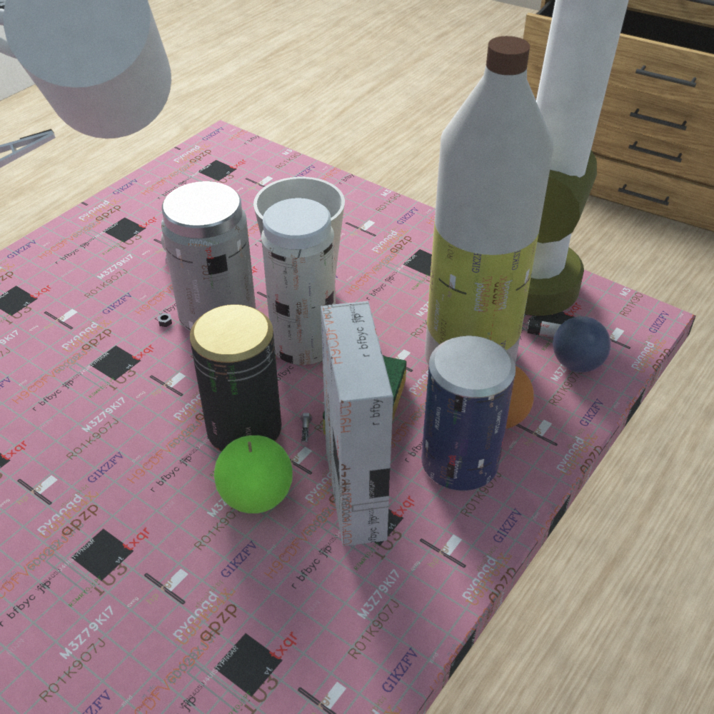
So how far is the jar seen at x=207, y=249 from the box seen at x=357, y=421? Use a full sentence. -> distance from the jar seen at x=207, y=249 to the box seen at x=357, y=421 is roughly 274 mm
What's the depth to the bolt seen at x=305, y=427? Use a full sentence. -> Measured from the camera, the bolt seen at x=305, y=427 is 778 mm away.
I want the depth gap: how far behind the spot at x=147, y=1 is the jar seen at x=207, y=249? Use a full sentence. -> Measured from the camera, the jar seen at x=207, y=249 sits behind the spot at x=147, y=1 by 231 mm.
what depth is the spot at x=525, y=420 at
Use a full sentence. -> The photo places the spot at x=525, y=420 at a depth of 794 mm.
